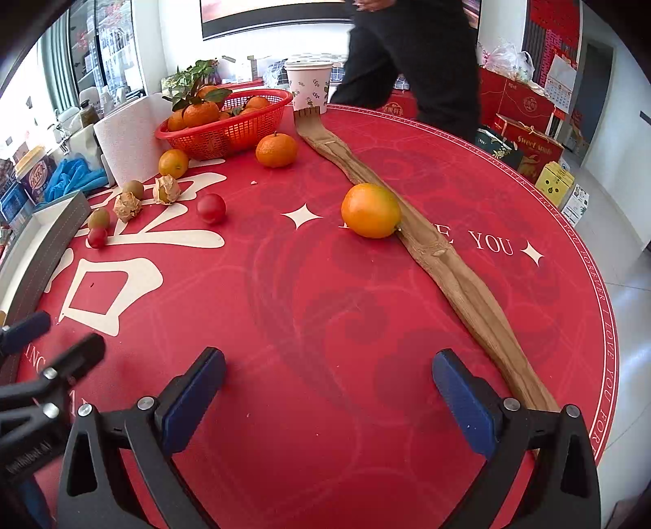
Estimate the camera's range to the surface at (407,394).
10.4 cm, roughly.
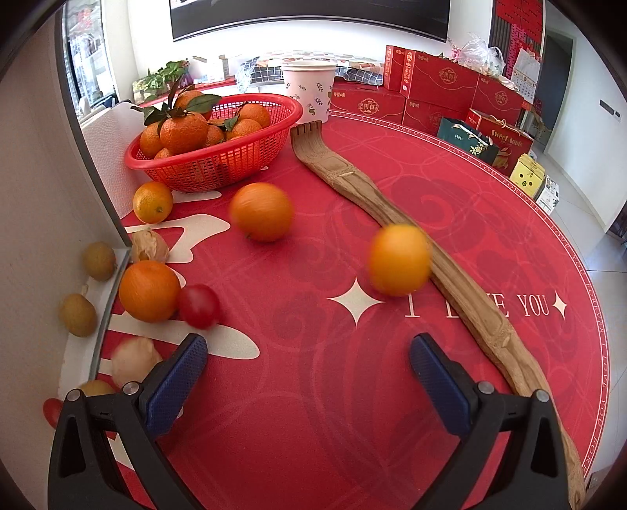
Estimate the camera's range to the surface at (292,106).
19.1 cm, roughly.
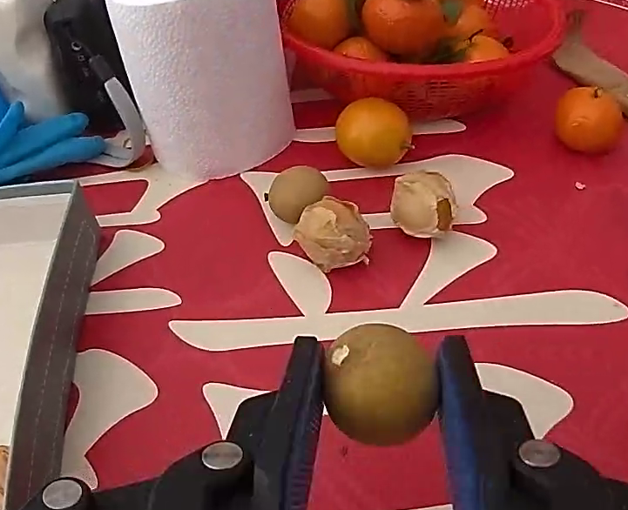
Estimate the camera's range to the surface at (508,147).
26.4 cm, roughly.
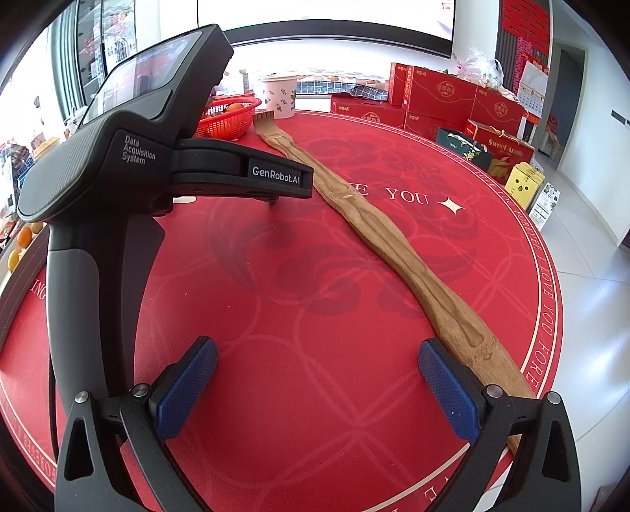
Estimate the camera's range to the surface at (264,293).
13.8 cm, roughly.
